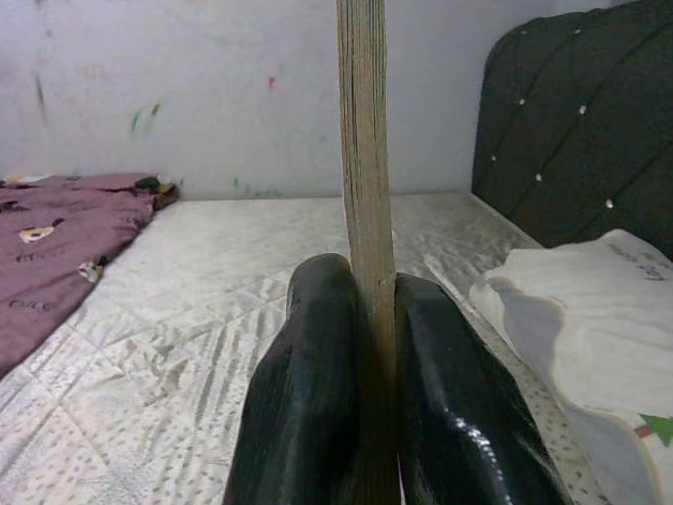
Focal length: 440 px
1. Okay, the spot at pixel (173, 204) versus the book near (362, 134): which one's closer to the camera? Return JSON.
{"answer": "book near (362, 134)"}
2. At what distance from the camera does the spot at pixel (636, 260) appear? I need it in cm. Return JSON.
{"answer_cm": 69.0}
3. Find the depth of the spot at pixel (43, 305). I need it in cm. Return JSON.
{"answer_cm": 86.3}
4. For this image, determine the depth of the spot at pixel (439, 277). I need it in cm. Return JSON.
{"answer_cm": 100.5}
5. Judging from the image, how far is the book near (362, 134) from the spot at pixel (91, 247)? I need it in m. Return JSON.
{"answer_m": 1.172}
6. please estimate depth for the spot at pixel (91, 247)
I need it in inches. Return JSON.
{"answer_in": 42.8}
